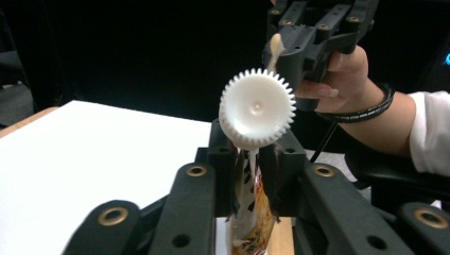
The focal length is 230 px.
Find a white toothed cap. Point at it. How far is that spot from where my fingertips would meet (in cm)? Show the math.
Where the fingertips would meet: pixel (244, 143), depth: about 11.4 cm
White toothed cap: pixel (257, 108), depth: about 7.4 cm
Forward = object depth - fingertip depth = 7.4 - 11.4 = -4.0 cm
Right of the fingertips: about 0.1 cm
Down from the fingertips: about -1.4 cm
Distance = sqrt(forward^2 + right^2 + down^2) = sqrt((-4.0)^2 + 0.1^2 + (-1.4)^2) = 4.2 cm
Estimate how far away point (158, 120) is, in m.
0.542
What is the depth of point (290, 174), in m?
0.080
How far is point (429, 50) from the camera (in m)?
0.959
